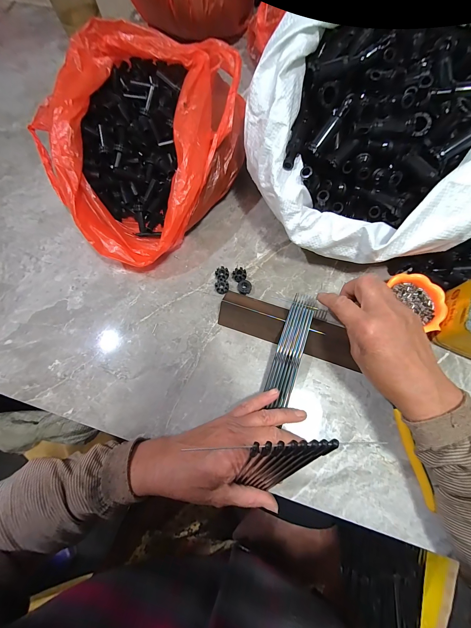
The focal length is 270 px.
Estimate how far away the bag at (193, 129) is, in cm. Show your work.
Edges: (139, 24), (139, 269)
Real span ≈ 35.0 cm
Span in the image = 269 - 24 = 245 px
Depth = focal length · real span / span in the image = 270 · 35.0 / 245 = 38.6 cm
